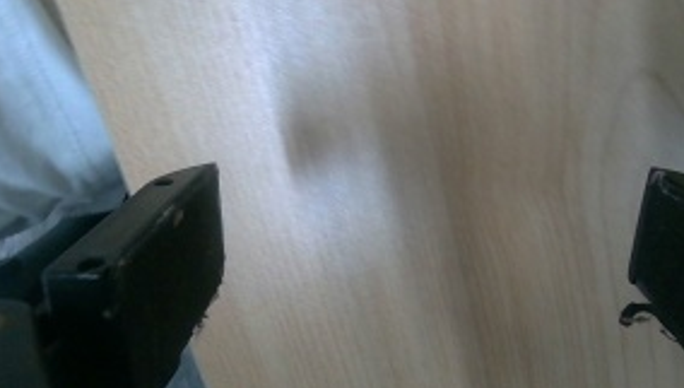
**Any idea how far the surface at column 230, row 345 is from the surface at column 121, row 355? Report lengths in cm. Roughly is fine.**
About 9 centimetres.

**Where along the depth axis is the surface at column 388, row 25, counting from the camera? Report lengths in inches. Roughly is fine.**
It's about 4 inches away.

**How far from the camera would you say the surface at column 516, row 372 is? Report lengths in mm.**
Its depth is about 138 millimetres.

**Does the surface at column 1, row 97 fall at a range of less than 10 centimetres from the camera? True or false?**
False.

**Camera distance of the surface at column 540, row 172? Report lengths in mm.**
I'd say 119 millimetres.

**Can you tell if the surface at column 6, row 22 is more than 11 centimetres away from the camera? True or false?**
True.

